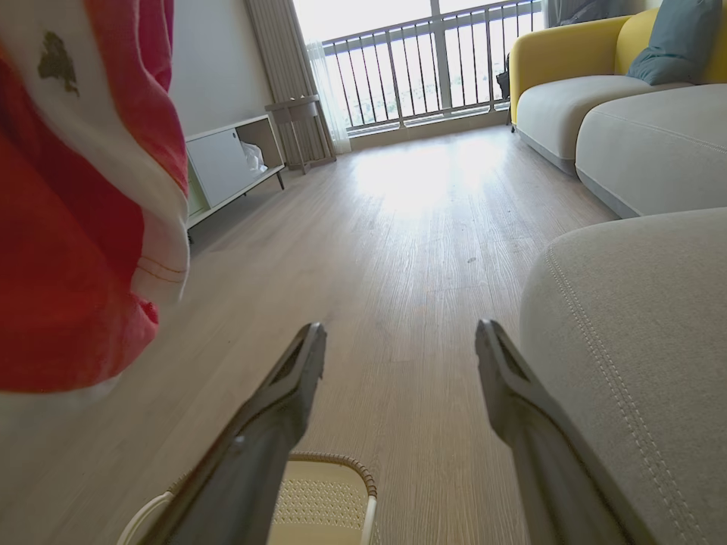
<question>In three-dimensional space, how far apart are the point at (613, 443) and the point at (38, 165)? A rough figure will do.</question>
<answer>344 mm</answer>
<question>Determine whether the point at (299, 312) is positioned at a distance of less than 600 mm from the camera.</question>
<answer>no</answer>
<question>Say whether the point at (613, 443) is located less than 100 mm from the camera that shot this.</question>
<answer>no</answer>
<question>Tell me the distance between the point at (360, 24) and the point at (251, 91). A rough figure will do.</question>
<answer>1119 mm</answer>
